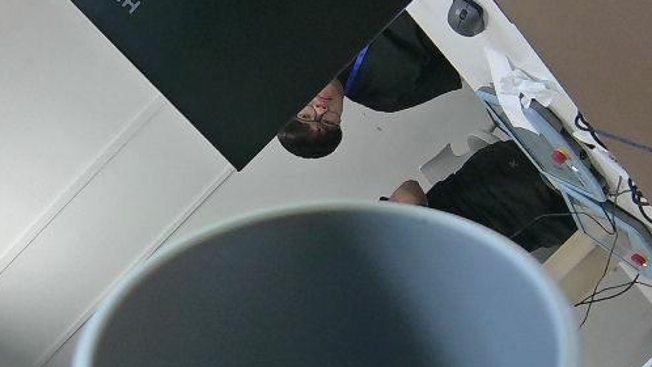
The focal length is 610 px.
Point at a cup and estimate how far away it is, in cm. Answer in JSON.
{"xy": [330, 340], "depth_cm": 13.8}
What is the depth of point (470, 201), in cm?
194.7
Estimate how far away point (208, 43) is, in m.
0.702
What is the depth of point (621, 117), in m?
0.684
